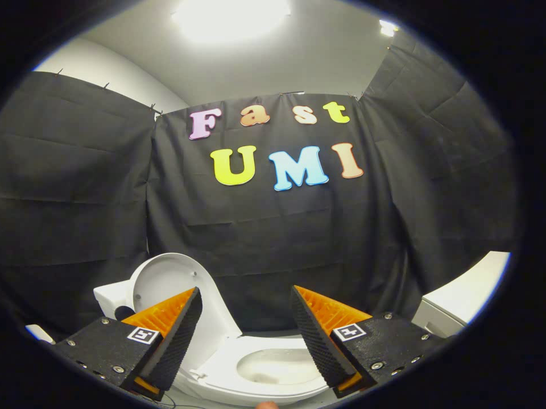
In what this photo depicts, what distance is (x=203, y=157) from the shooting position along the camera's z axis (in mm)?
1264

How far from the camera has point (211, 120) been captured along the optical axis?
1.41 m

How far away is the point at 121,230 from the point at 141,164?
602 mm

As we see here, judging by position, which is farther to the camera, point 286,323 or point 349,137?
point 349,137

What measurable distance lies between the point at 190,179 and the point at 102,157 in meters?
0.67

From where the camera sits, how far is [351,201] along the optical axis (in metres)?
1.19

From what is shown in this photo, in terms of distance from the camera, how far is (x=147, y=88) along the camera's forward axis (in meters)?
1.63

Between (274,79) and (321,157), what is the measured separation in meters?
2.07

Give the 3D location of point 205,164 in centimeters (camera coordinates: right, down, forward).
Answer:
(-47.7, -33.4, 124.1)

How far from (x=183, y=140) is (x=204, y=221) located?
792 mm

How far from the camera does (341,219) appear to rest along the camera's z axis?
116.2 centimetres

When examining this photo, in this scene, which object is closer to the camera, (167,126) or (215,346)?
(215,346)

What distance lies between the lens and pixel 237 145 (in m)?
1.31

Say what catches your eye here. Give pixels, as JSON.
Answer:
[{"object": "tank", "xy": [112, 298]}, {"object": "bright ceiling lamp", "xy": [231, 15]}, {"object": "bowl", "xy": [277, 366]}, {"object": "white toilet", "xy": [226, 366]}]

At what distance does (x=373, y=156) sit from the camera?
49.44 inches

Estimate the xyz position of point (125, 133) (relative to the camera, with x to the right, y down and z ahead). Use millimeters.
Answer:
(-1080, -649, 978)

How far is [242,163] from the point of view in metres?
1.26

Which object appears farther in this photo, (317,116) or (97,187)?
(317,116)
